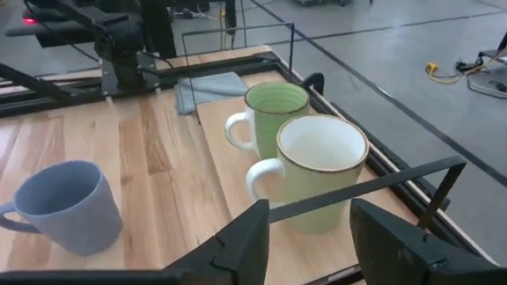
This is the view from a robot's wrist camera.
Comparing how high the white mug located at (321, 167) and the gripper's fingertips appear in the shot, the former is higher.
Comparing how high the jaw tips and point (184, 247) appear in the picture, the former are higher.
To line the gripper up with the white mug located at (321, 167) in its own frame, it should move 27 millimetres right and 49 millimetres down.
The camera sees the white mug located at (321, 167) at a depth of 279 millimetres.
